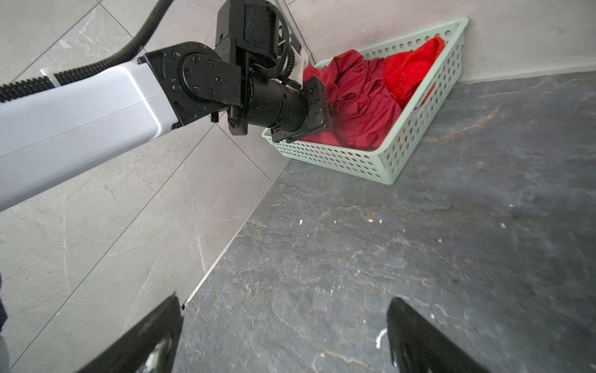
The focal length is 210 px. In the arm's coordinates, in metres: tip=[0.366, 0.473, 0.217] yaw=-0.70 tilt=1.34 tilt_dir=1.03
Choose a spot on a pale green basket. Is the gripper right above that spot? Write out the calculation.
Pale green basket: pixel (377, 165)
Where the gripper would land: (397, 371)
Error right in the image ≈ 0.066 m (measured parallel to the ground, though from here the point appears left of the landing spot)
Error up in the image ≈ 0.196 m
Image right, in the arm's axes = (cos(yaw), sin(yaw)) = (cos(-0.70), sin(-0.70)) = (0.765, -0.644)
Image up, in the arm's axes = (-sin(yaw), cos(yaw)) = (0.644, 0.765)
Move = error right · image right + error up · image up = 0.066 · (0.765, -0.644) + 0.196 · (0.644, 0.765) = (0.177, 0.107) m
Goal = tip + move = (0.366, 0.473) + (0.177, 0.107) = (0.543, 0.580) m
Length of the move = √(0.177² + 0.107²) = 0.207 m
Lined up (within 0.02 m)? 0.207 ≥ 0.02, so no
